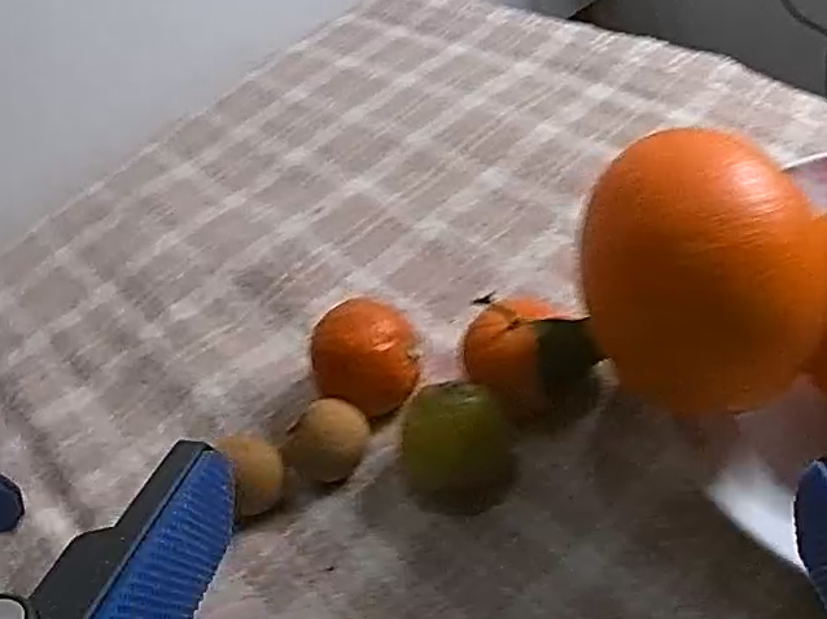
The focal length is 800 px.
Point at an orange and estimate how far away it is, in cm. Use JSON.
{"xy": [700, 245], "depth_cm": 17.3}
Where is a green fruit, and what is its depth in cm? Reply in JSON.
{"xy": [455, 438], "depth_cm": 22.4}
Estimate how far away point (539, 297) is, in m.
0.29
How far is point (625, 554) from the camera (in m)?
0.21
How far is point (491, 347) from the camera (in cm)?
24.2
